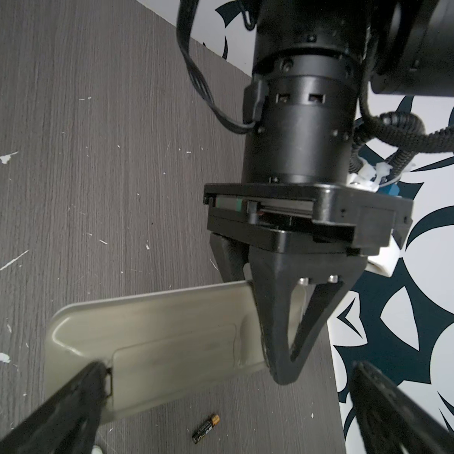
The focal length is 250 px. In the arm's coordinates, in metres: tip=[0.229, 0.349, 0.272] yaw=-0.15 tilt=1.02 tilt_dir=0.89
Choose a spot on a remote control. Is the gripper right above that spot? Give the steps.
Remote control: at (159, 334)
Spot straight below the gripper: (189, 368)
Gap right in the image ≈ -0.016 m
Gap up in the image ≈ 0.013 m
Image right, in the arm's axes = (cos(yaw), sin(yaw)) = (cos(-0.15), sin(-0.15)) = (0.989, -0.149)
Image up, in the arm's axes = (-sin(yaw), cos(yaw)) = (0.149, 0.989)
Move = gap right × image right + gap up × image up = -0.016 × (0.989, -0.149) + 0.013 × (0.149, 0.989) = (-0.014, 0.015) m
New position = tip + move = (0.229, 0.349) + (-0.014, 0.015) = (0.215, 0.364) m
Distance to move = √((-0.014)² + 0.015²) = 0.021 m
Lined up (within 0.02 m)? 0.021 ≥ 0.02, so no
